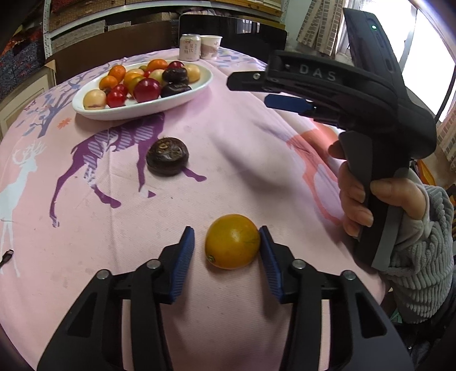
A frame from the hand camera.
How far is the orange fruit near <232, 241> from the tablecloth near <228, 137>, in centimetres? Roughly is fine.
14 centimetres.
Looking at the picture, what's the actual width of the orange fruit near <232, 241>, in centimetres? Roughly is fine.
4 centimetres.
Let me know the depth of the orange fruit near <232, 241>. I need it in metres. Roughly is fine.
0.10 metres.
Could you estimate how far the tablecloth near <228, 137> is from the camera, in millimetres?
211 millimetres.
